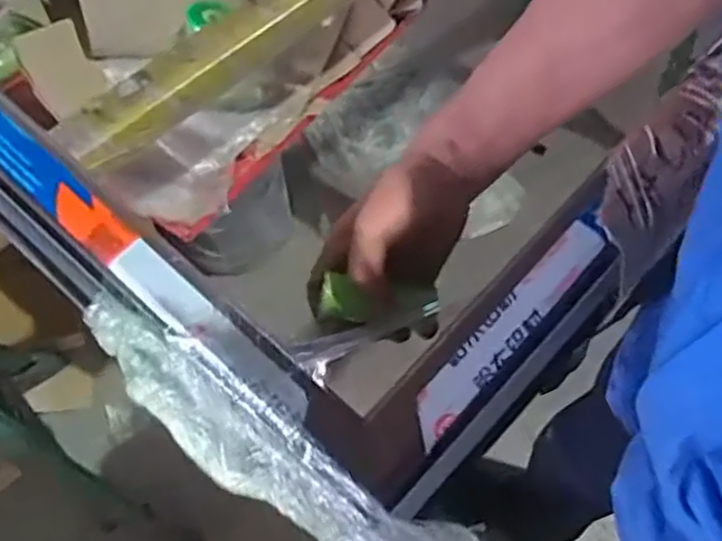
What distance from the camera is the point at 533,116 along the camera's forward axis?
0.479 m

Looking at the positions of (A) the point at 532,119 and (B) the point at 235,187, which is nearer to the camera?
(A) the point at 532,119

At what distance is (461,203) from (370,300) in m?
0.091

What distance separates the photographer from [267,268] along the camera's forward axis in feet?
4.756

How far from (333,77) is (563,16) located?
19.45 inches

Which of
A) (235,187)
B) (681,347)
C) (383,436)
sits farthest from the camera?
(235,187)

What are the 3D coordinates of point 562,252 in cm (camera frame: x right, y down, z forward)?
(12.3, -1.0, 42.8)

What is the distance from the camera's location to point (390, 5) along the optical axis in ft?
3.058

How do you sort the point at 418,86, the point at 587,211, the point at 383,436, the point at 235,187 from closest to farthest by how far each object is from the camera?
the point at 383,436 → the point at 587,211 → the point at 235,187 → the point at 418,86

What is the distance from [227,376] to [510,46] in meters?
0.280

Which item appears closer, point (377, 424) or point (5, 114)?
point (377, 424)

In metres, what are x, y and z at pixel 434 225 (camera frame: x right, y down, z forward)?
(0.050, -0.029, 0.480)

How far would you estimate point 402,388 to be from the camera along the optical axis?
0.396m

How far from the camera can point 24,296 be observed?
1.366 m

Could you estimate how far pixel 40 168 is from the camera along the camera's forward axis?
457 mm

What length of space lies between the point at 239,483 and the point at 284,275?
41.10 inches

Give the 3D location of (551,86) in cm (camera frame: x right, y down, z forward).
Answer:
(12.4, -11.8, 47.0)

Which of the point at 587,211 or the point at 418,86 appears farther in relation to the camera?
the point at 418,86

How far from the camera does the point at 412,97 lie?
1.691 meters

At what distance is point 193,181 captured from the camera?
872 mm

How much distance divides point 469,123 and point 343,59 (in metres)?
0.496

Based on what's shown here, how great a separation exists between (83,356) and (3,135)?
0.994 meters

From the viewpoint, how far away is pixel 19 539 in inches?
44.28
